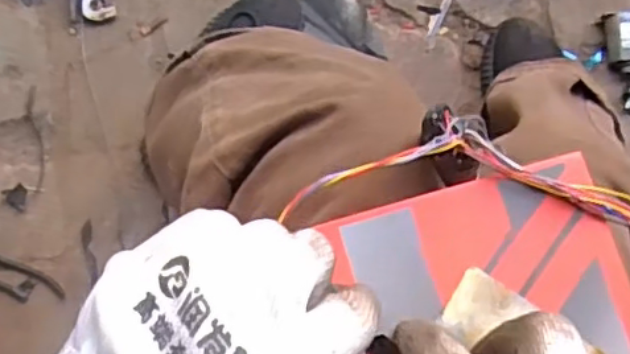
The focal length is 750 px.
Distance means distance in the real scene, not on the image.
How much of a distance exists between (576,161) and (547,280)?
56mm

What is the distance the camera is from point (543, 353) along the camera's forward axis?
0.268 meters

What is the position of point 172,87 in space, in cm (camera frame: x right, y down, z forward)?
(-13.6, -8.5, 71.0)

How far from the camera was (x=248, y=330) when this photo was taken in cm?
25.6

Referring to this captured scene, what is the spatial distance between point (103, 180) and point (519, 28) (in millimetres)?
502

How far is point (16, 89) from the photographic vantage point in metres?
0.864

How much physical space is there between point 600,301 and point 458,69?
1.907 feet

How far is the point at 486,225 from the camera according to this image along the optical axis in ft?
1.130

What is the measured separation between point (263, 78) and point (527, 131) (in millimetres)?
172

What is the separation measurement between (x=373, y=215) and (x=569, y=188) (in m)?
0.089

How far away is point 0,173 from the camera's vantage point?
2.758 feet

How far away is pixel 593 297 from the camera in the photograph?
0.341 metres

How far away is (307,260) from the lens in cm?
26.8

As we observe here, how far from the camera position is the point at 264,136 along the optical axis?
0.434 meters

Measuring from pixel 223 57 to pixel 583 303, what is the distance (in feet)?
1.215

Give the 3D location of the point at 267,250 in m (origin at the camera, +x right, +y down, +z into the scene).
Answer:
(-0.017, 0.026, 0.270)

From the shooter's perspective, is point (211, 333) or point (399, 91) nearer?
point (211, 333)

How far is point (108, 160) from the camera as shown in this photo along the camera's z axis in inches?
33.69

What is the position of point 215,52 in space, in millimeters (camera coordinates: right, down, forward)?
(-84, -106, 632)
